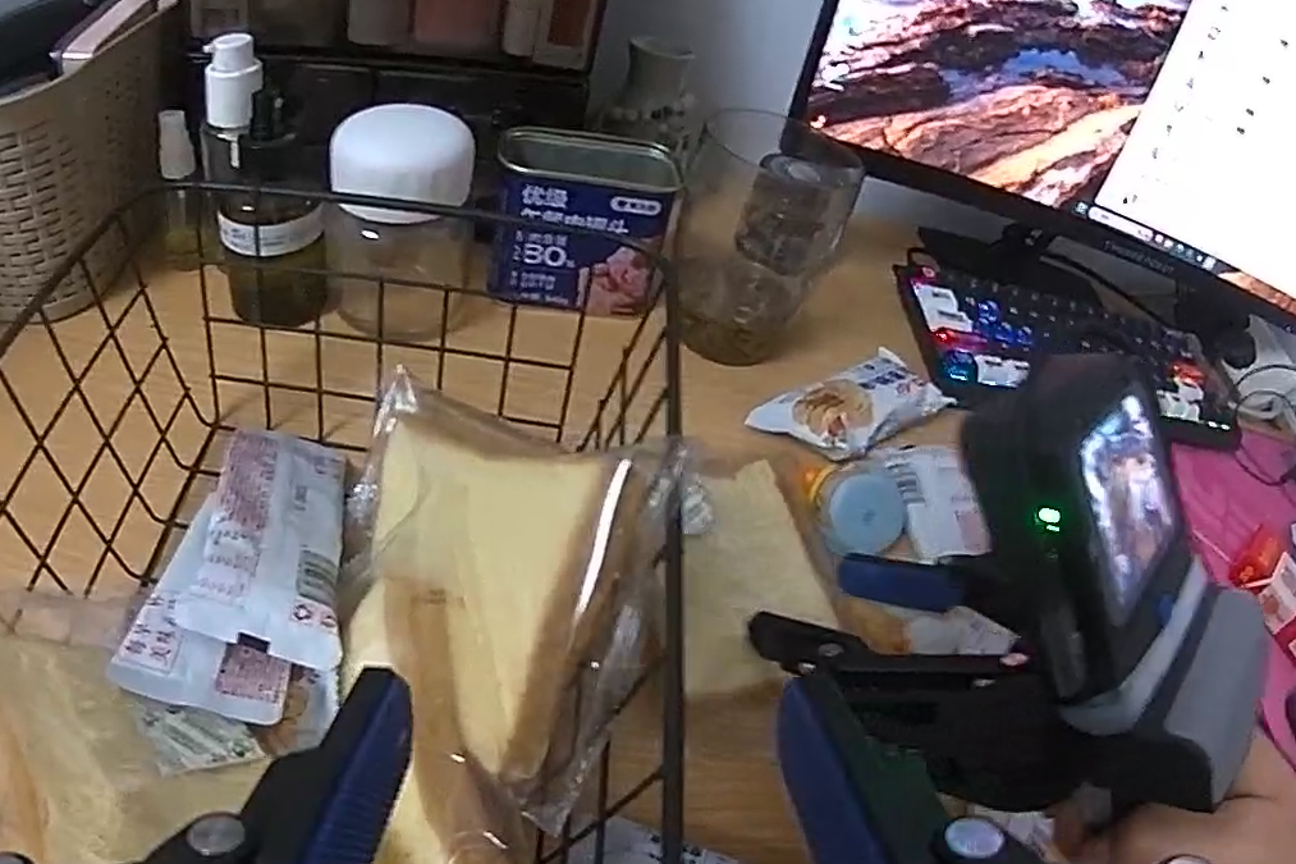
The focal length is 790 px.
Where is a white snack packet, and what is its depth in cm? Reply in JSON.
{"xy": [879, 397], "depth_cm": 38.9}
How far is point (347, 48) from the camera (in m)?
0.374
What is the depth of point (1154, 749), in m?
0.148
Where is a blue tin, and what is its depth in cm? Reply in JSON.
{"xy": [587, 201], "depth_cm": 38.1}
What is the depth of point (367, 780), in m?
0.097
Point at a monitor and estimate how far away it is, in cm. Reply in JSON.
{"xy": [1099, 16], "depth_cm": 31.9}
